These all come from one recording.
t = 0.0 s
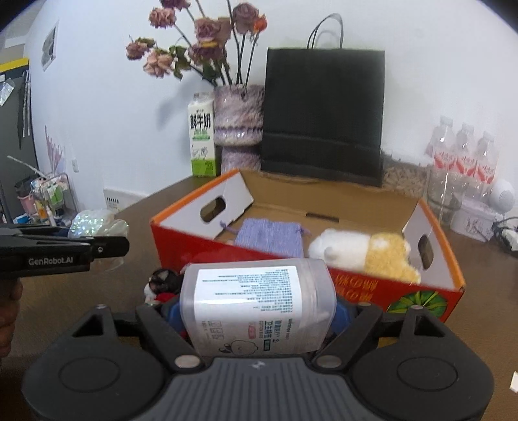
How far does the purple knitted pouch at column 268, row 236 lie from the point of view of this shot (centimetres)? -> 35.0
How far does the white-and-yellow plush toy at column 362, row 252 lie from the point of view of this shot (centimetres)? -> 24.7
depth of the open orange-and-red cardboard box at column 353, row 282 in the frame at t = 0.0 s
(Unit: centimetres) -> 18.6
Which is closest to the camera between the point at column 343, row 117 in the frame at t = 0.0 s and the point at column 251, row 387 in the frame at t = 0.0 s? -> point at column 251, row 387 in the frame at t = 0.0 s
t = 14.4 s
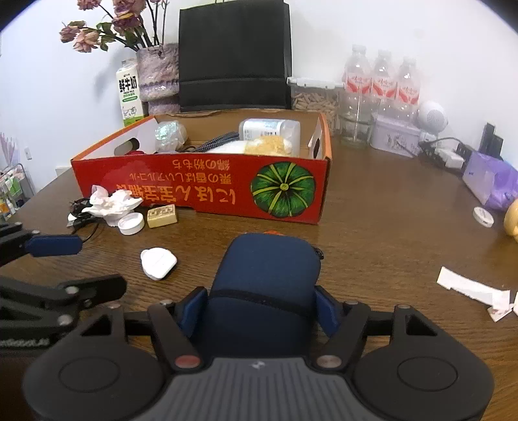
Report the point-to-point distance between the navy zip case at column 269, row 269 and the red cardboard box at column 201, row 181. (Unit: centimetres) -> 13.1
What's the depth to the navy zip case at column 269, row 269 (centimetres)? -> 14.0
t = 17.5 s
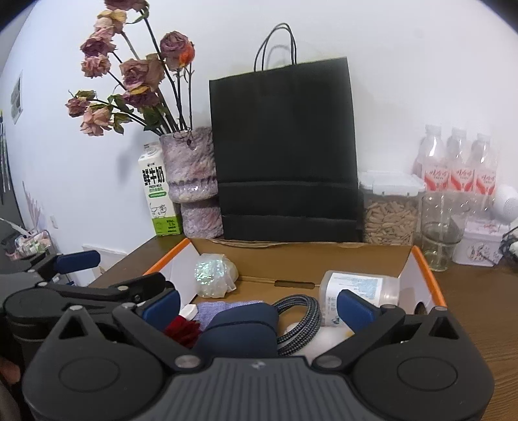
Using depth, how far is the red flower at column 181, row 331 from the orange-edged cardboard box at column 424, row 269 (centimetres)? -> 27.8
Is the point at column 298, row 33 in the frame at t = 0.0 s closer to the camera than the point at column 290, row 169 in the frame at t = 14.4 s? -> no
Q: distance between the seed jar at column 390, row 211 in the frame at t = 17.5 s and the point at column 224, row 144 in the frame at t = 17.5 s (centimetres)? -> 31.2
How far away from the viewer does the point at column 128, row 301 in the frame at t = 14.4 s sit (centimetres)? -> 16.8
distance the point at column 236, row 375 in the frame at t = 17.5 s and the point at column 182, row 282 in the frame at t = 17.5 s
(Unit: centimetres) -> 29.8
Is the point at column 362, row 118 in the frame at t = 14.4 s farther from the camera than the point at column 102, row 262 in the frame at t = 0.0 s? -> yes
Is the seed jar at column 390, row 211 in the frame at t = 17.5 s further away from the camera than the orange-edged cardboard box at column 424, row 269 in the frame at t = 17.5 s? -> yes
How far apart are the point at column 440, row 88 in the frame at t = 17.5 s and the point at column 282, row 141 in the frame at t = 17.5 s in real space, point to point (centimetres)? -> 35.1
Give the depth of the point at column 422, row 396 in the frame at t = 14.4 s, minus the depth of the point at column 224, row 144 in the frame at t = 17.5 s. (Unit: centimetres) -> -37.9
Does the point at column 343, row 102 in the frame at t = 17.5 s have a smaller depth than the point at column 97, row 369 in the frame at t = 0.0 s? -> no
